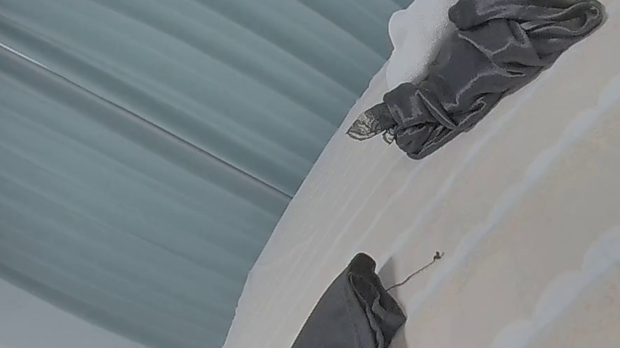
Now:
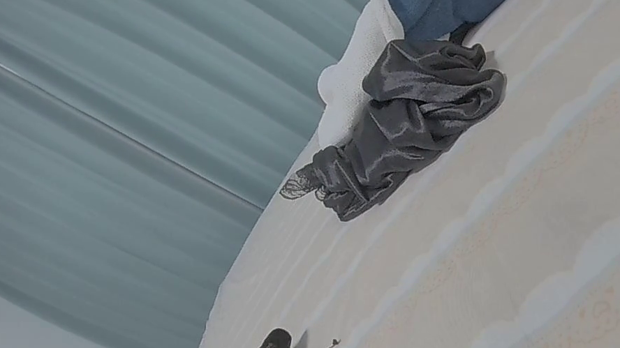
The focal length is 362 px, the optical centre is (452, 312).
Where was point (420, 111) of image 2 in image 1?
[522, 28]
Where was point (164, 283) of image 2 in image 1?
[191, 274]
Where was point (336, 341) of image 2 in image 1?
[439, 254]
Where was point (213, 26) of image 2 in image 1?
[241, 13]
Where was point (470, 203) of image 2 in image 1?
[598, 95]
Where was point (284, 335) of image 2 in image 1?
[367, 260]
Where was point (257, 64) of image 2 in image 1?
[286, 50]
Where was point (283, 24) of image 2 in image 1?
[311, 10]
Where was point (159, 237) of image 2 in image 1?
[186, 227]
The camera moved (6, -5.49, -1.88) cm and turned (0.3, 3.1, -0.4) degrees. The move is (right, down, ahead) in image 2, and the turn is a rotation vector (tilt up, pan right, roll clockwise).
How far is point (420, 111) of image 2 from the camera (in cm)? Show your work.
In image 1: (522, 28)
Lens distortion: too large to triangulate
Estimated depth ≈ 22.9 cm
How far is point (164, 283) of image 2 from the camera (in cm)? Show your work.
In image 1: (191, 274)
Lens distortion: too large to triangulate
Estimated depth ≈ 175.9 cm
